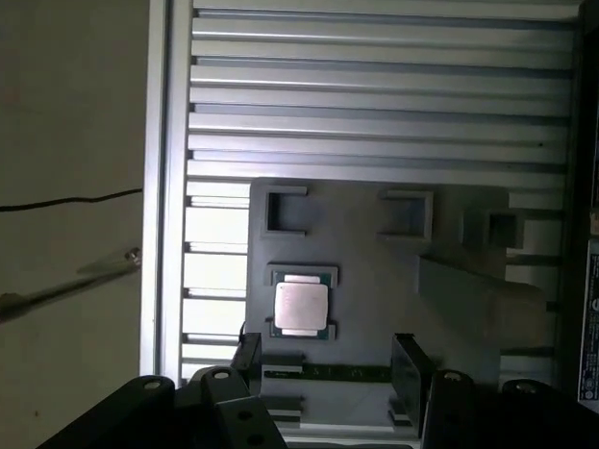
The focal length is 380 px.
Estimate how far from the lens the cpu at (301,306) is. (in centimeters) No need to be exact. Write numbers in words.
Thirty centimetres.
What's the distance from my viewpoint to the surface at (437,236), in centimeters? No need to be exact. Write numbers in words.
Thirty-two centimetres.
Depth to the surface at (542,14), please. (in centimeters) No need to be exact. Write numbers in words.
Thirty-two centimetres.
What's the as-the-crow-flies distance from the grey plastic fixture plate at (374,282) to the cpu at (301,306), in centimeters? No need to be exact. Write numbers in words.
Six centimetres.
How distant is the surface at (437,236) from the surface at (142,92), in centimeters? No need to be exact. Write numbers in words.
One hundred seven centimetres.
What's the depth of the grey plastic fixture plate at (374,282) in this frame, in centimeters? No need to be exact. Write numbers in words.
Thirty-two centimetres.
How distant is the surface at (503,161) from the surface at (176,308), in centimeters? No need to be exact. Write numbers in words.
Thirty-one centimetres.
